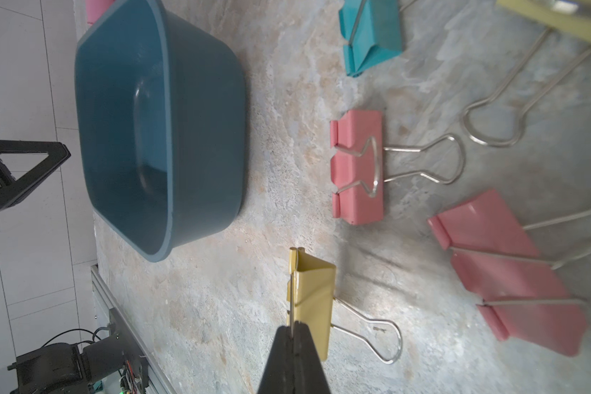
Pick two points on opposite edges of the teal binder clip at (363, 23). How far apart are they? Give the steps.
Actual span ≈ 2.9 cm
Endpoints: (339, 26), (399, 20)
Span in pixels = √((399 − 339)² + (26 − 20)²) = 60 px
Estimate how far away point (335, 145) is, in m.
0.13
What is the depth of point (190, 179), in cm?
14.8
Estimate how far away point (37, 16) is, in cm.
53.3
